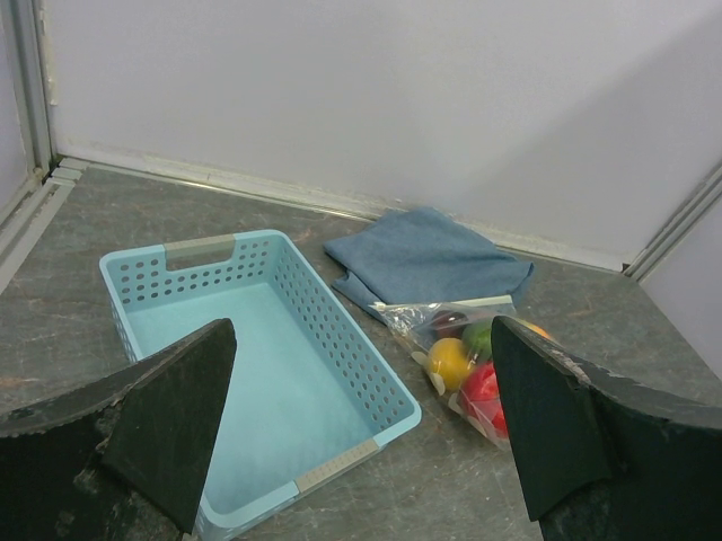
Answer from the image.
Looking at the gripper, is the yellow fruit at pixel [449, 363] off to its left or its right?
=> The yellow fruit at pixel [449, 363]? right.
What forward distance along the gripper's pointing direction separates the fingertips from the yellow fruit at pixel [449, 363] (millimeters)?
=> Around 164 mm to go.
